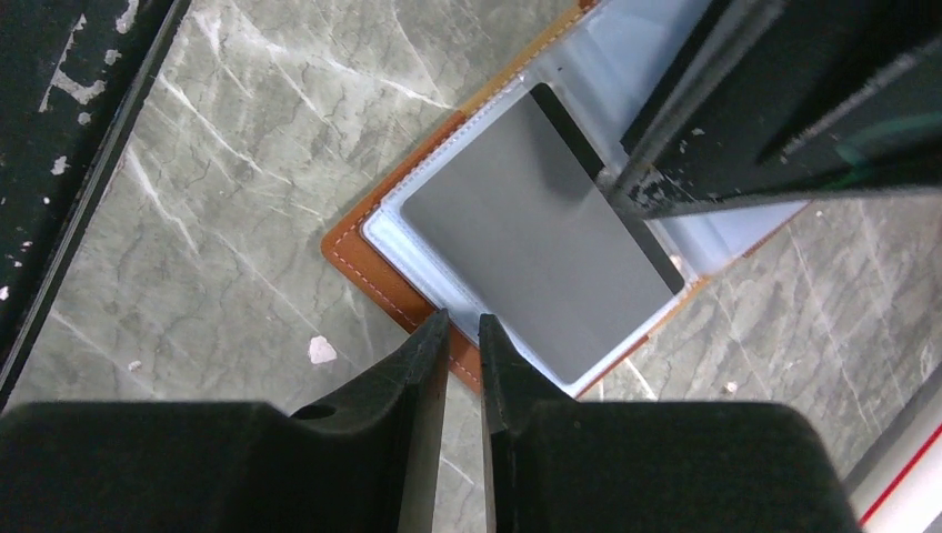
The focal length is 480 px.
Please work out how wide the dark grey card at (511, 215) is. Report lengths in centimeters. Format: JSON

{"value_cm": 5.0}

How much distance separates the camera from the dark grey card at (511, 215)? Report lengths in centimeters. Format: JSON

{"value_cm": 14.9}

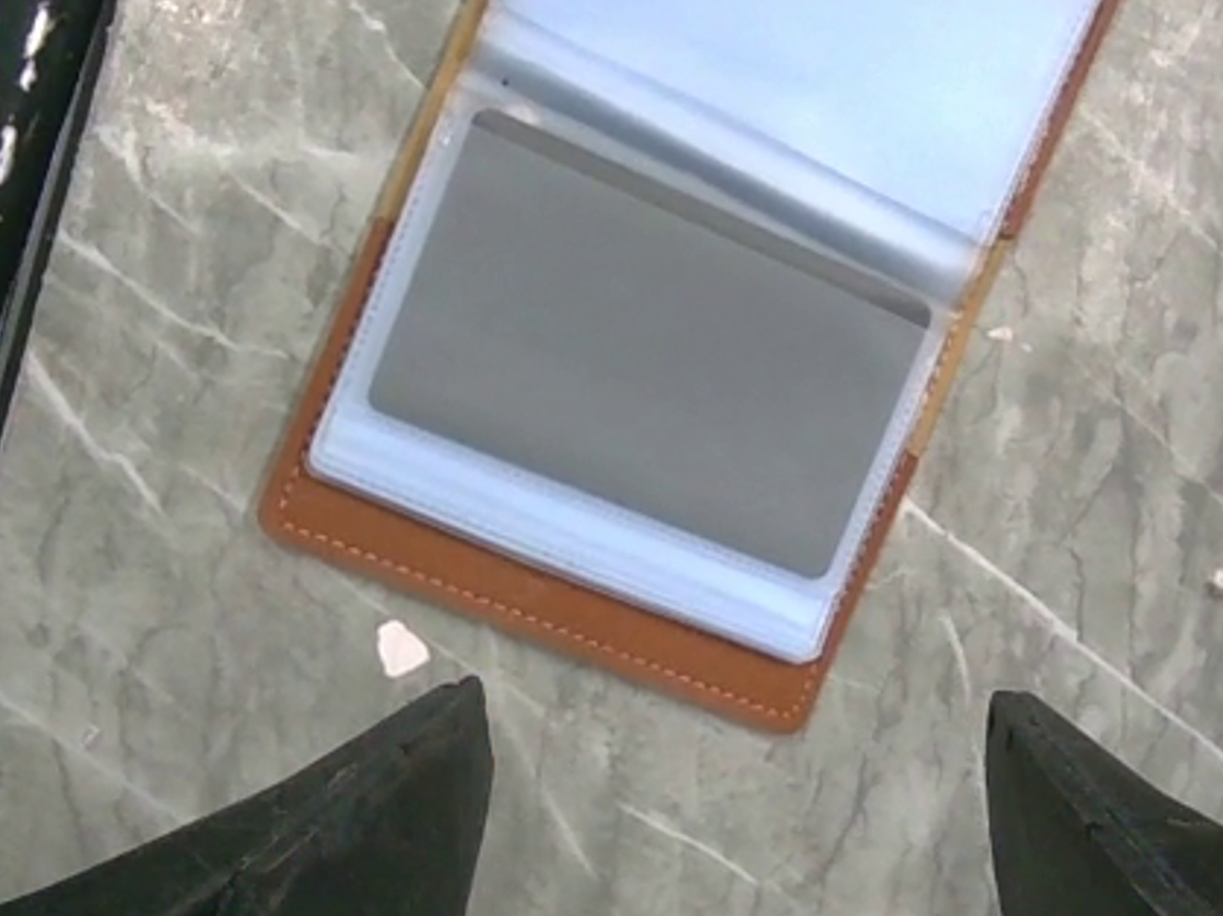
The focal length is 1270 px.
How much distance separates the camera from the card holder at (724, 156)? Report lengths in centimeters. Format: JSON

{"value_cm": 22.2}

